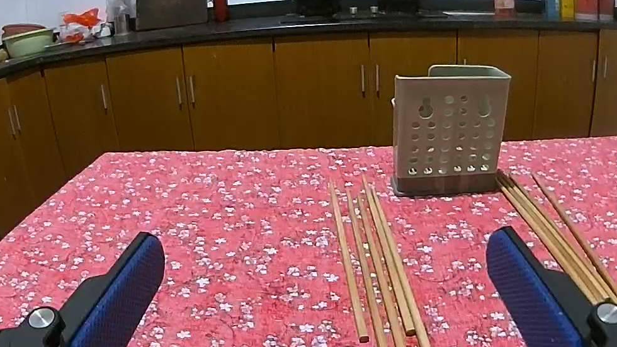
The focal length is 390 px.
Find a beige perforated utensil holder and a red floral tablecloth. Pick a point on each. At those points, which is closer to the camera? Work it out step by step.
Beige perforated utensil holder: pixel (450, 131), depth ≈ 42.5 cm
Red floral tablecloth: pixel (232, 248), depth ≈ 35.9 cm
Compare the depths: 35.9 < 42.5
Closer: red floral tablecloth
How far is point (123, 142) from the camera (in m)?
1.596
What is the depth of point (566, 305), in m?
0.070
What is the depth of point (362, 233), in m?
0.384
